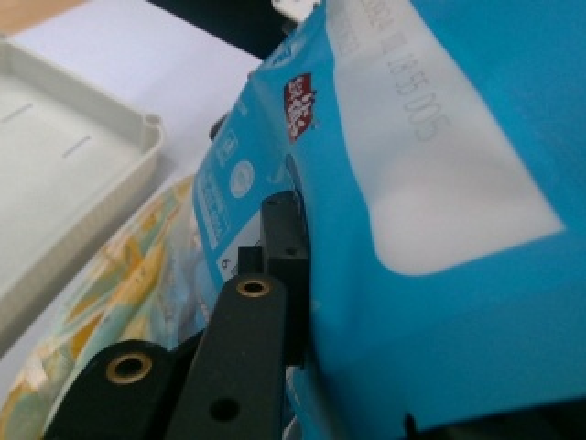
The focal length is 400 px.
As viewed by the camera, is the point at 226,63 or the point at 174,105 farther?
the point at 226,63

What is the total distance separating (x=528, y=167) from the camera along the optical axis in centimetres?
6.3

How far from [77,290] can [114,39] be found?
1.090ft

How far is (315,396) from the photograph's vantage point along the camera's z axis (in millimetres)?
81

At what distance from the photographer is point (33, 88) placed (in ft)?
1.15

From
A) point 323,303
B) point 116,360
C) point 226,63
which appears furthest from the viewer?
point 226,63

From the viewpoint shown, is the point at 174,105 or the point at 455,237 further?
the point at 174,105

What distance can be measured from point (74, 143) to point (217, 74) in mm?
207

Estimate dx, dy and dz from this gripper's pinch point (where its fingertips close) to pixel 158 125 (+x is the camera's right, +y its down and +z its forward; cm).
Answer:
(-11.7, -8.9, 22.2)

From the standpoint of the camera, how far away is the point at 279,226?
0.09 metres

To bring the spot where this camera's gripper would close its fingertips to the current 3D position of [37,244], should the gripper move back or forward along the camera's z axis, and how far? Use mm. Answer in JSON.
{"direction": "forward", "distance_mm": 158}

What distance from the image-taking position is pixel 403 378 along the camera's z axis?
0.207 ft

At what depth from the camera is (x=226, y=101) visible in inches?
17.74

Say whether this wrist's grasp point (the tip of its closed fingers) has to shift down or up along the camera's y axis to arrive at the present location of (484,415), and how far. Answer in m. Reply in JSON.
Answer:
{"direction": "down", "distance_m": 0.019}

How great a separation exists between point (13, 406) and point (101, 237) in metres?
0.14

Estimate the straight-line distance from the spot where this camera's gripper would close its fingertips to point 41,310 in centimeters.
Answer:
22.2

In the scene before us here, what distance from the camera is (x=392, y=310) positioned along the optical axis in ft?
0.22

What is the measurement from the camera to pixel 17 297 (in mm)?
228

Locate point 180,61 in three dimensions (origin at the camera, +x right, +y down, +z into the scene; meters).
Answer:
(-0.137, -0.192, 0.466)

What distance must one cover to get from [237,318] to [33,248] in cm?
27.1

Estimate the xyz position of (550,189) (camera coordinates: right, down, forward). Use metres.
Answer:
(0.036, -0.004, 0.060)

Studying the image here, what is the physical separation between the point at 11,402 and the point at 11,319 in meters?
0.07

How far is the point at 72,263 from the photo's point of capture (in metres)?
0.27

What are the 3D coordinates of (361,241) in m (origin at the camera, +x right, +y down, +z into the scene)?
(0.013, 0.004, 0.075)

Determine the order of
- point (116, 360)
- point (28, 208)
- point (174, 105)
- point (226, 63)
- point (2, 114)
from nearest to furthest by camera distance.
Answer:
point (116, 360) → point (28, 208) → point (2, 114) → point (174, 105) → point (226, 63)

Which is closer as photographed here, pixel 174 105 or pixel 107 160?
pixel 107 160

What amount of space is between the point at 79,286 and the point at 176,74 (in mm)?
286
